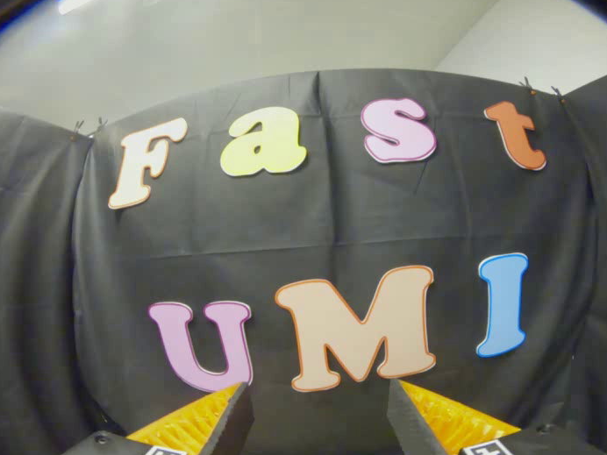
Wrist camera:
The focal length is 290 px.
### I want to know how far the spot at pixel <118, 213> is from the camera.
roughly 74 centimeters

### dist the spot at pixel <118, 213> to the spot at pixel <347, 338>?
roughly 76 centimeters

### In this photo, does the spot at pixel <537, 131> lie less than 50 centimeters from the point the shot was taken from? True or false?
false

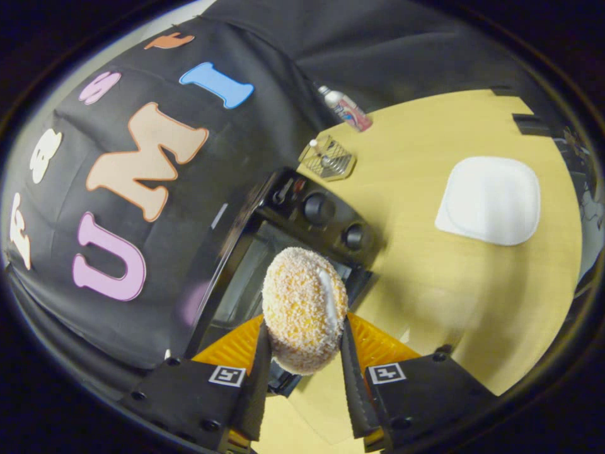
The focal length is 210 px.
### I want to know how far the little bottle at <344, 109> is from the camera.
roughly 47 centimeters

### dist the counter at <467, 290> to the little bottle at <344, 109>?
roughly 55 centimeters

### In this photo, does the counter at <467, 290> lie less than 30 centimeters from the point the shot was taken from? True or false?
true

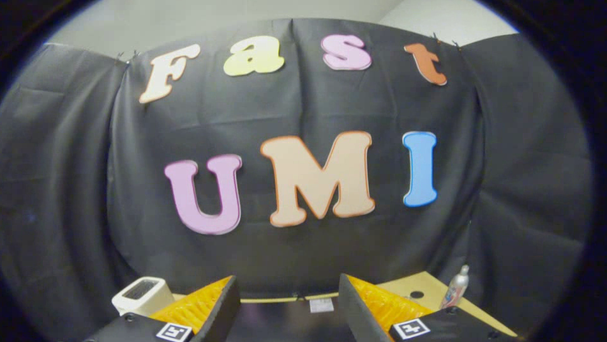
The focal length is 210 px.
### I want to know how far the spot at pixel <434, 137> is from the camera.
roughly 70 centimeters

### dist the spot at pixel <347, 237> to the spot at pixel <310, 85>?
roughly 61 centimeters

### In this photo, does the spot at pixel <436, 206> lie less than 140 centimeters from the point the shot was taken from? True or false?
true

